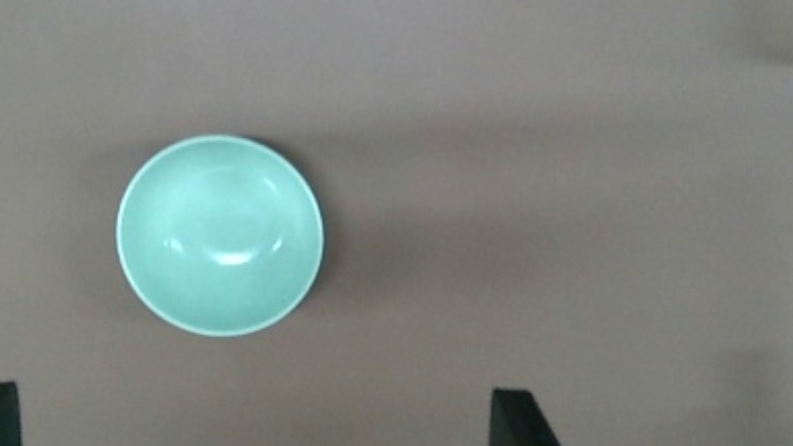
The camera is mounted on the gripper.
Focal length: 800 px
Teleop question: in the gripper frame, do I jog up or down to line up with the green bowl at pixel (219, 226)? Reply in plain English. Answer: Move down.
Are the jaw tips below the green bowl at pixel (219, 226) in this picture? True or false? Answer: True.
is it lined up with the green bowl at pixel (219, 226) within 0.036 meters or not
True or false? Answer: False
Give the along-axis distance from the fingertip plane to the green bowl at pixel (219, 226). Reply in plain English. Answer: About 0.397 meters.
